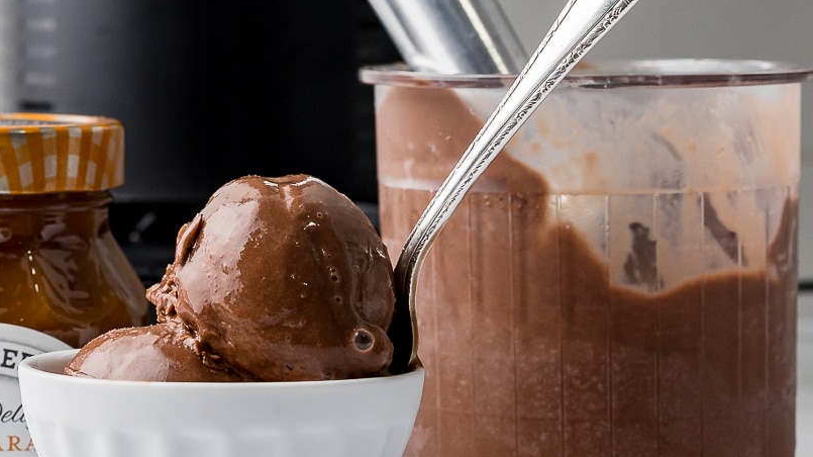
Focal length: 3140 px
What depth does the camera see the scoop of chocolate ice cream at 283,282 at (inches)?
Looks like 29.7 in.
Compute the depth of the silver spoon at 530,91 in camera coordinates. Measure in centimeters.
77.4 cm from the camera.
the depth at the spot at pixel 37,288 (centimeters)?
Close to 81.5 cm.
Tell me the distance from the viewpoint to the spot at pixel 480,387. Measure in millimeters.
It's about 814 mm away.
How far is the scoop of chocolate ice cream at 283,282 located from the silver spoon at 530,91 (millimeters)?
Approximately 78 mm.
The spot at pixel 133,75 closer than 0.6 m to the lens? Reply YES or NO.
NO
